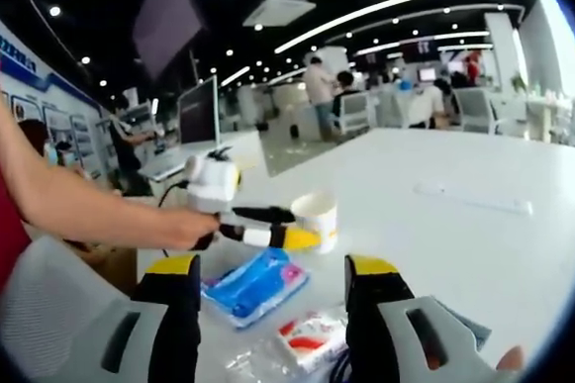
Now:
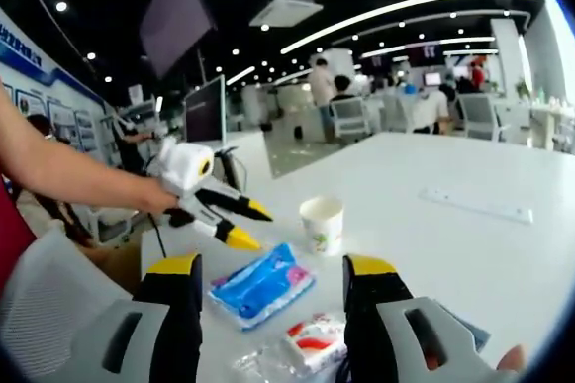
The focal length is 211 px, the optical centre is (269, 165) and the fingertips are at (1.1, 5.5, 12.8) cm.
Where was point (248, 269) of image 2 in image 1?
[241, 268]
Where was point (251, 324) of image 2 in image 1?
[245, 323]
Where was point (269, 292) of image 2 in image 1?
[263, 291]
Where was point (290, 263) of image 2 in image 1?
[284, 261]
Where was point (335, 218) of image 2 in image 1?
[329, 214]
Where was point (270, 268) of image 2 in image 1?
[263, 267]
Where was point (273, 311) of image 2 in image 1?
[267, 309]
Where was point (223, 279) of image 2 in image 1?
[216, 279]
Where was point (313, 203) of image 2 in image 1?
[306, 200]
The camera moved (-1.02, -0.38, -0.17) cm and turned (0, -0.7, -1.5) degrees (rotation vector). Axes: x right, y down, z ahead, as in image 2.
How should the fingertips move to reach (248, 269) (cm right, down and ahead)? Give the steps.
Match in image 1: (241, 268)
Lens distortion: small
With the camera's turn undone = (241, 268) rotated by (0, 0.7, 1.5) degrees = (241, 267)
Shift in x = 241 − 248 = -7 px, too small to triangulate
Depth by eye ≈ 26.5 cm
Right of the camera ≈ -2.9 cm
Down from the camera ≈ 14.5 cm
Offset = (right, down, depth) − fingertips = (-2.9, 14.5, 26.5) − (1.1, 5.5, 12.8) = (-4.0, 9.0, 13.7) cm
Would the fingertips close on that exact spot? no
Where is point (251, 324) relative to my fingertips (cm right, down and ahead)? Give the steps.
Match in image 1: (245, 323)
Lens distortion: too large to triangulate
Depth by eye ≈ 20.7 cm
Right of the camera ≈ -2.2 cm
Down from the camera ≈ 19.9 cm
Offset = (right, down, depth) − fingertips = (-2.2, 19.9, 20.7) − (1.1, 5.5, 12.8) = (-3.3, 14.4, 7.9) cm
Would the fingertips close on that exact spot? no
